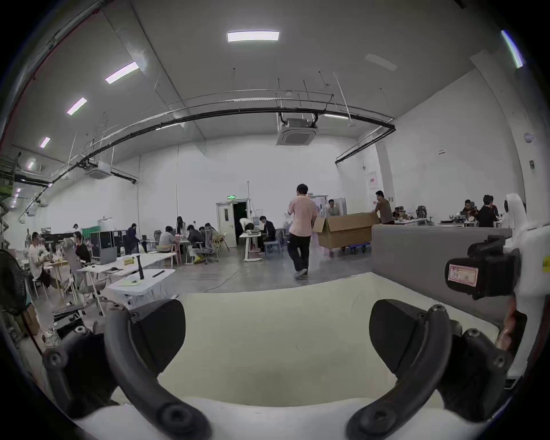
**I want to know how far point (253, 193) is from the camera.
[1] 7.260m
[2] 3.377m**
[1] 7.260m

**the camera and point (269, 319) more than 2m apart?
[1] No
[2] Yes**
[1] No

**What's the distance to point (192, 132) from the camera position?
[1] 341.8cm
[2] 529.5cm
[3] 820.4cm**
[2] 529.5cm

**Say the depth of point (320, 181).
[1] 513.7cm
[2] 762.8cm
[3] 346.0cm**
[2] 762.8cm

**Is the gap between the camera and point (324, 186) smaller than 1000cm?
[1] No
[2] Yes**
[2] Yes

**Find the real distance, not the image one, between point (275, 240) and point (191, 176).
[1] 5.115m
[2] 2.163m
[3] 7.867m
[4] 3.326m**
[1] 5.115m

